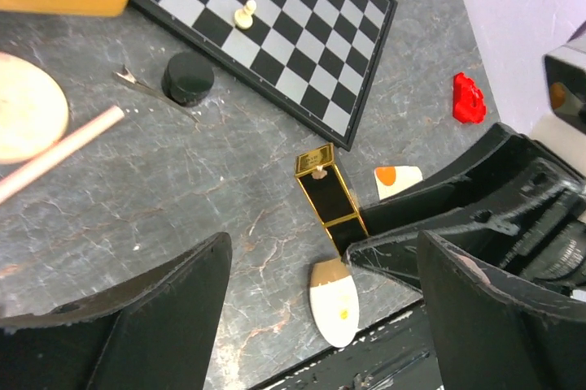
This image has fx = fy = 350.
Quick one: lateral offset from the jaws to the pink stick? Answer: left by 22.3 cm
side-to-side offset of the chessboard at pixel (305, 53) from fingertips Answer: left by 2.3 cm
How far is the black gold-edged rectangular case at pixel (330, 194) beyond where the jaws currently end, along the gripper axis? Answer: approx. 4.0 cm
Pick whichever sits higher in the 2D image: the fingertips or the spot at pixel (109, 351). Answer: the fingertips
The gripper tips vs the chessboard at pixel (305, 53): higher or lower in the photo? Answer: lower
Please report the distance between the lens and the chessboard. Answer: approx. 44.9 cm
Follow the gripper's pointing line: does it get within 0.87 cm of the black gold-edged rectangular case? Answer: no
